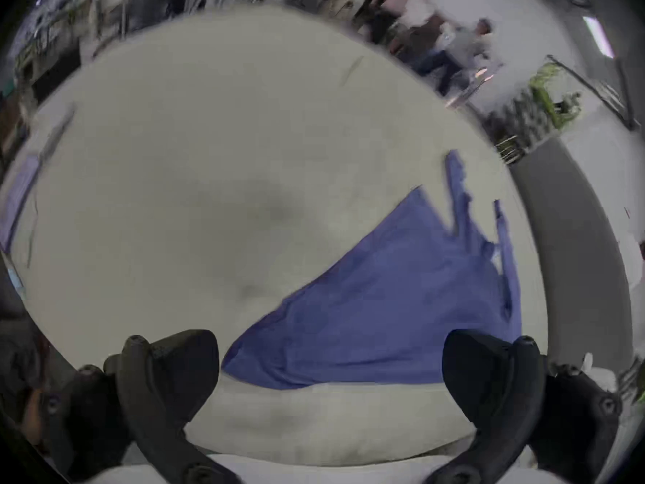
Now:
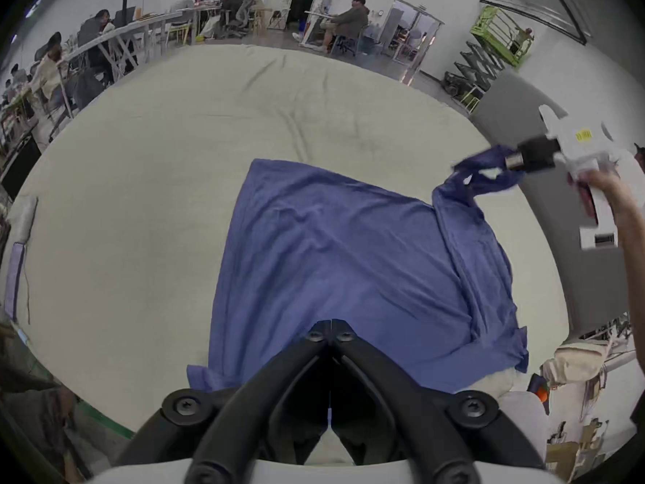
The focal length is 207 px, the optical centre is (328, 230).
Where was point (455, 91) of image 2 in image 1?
[494, 134]
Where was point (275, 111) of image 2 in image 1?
[370, 116]
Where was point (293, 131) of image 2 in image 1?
[387, 145]
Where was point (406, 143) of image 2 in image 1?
[465, 186]
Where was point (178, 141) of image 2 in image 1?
[278, 111]
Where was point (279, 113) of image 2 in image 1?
[374, 120]
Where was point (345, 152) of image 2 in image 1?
[425, 182]
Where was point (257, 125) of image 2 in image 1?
[356, 126]
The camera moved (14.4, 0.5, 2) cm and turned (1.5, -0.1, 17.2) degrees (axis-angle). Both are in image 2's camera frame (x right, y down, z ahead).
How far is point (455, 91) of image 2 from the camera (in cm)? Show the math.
Match in image 1: (494, 134)
Lens distortion: too large to triangulate
Depth ~ 446.5 cm
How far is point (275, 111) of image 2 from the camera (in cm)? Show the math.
Match in image 1: (370, 116)
Lens distortion: too large to triangulate
Depth ~ 42.8 cm
